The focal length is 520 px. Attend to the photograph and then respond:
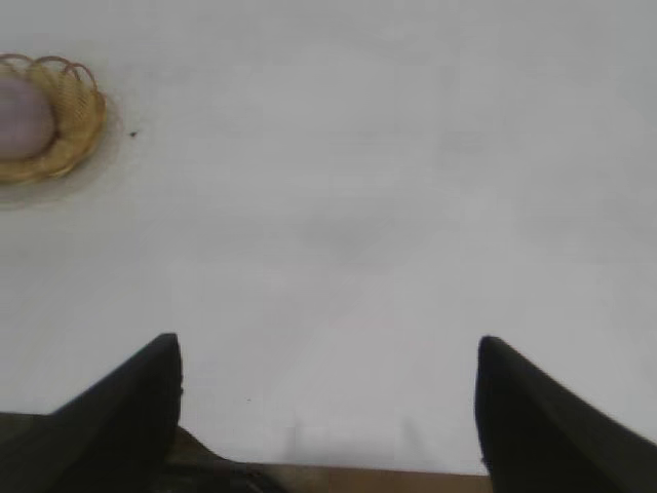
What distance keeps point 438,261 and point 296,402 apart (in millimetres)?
141

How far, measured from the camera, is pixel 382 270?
0.382 meters

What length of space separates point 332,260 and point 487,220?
12.0 centimetres

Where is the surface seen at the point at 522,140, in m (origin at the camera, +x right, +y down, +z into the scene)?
(0.151, -0.075, 0.420)

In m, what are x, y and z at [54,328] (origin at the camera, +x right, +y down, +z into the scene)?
(-0.193, 0.065, 0.370)

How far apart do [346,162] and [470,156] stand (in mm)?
98

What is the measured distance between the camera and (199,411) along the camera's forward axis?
1.139 ft

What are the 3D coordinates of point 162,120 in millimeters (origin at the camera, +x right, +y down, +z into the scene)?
(-139, -94, 433)

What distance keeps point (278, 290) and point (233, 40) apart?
0.230 meters

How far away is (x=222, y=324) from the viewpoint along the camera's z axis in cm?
37.0

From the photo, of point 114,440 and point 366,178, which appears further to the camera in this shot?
point 366,178

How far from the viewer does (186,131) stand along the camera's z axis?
1.407 ft

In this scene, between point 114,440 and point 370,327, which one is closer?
point 114,440

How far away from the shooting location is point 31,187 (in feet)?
1.355

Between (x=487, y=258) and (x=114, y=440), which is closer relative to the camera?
(x=114, y=440)

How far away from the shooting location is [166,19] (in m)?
0.470

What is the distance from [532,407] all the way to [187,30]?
0.456 metres

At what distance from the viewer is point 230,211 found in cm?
40.2

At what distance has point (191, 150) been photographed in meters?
0.423

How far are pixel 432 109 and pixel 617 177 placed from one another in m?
0.150

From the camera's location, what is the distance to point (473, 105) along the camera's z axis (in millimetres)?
433
